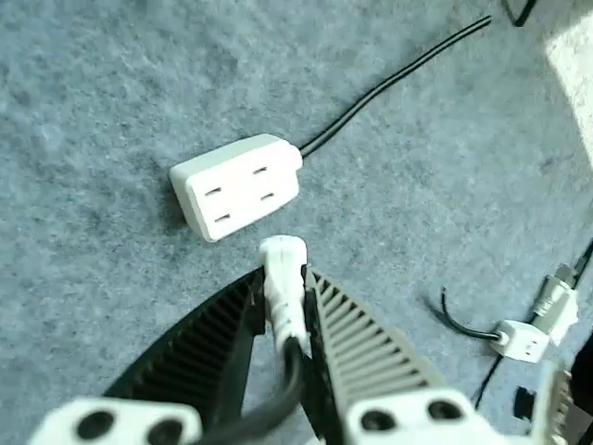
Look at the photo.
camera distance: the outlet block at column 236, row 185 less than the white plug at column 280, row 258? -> No
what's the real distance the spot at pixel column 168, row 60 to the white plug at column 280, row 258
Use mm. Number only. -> 99
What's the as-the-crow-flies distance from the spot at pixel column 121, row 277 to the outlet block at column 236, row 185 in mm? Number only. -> 67
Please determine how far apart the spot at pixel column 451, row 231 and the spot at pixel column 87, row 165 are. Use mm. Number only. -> 270
